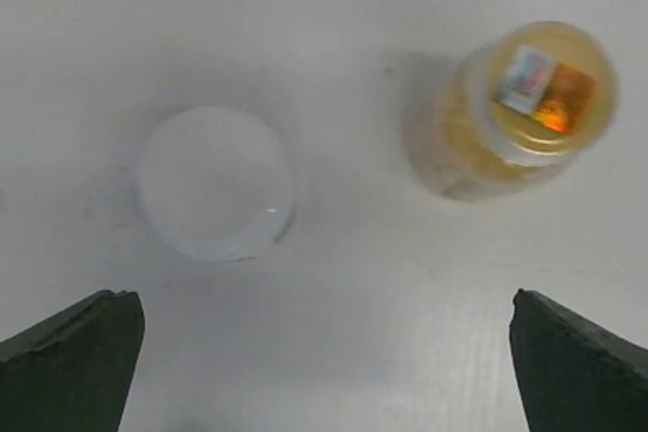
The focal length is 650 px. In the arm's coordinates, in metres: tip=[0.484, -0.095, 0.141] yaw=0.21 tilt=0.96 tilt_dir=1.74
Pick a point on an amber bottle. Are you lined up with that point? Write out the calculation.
Amber bottle: pixel (515, 111)
Going straight down, the gripper lands at: (306, 293)
Gap right in the picture ~ 0.055 m
Gap up in the picture ~ 0.053 m
Picture right, in the arm's axes = (cos(yaw), sin(yaw)) = (cos(0.21), sin(0.21)) = (0.978, 0.208)
Picture up, in the arm's axes = (-sin(yaw), cos(yaw)) = (-0.208, 0.978)
Move = gap right * picture right + gap up * picture up = 0.055 * (0.978, 0.208) + 0.053 * (-0.208, 0.978) = (0.043, 0.063) m
Target = tip + move = (0.484, -0.095) + (0.043, 0.063) = (0.527, -0.032) m
Distance to move = sqrt(0.043**2 + 0.063**2) = 0.076 m
Lined up (within 0.02 m)? 0.076 >= 0.02, so no
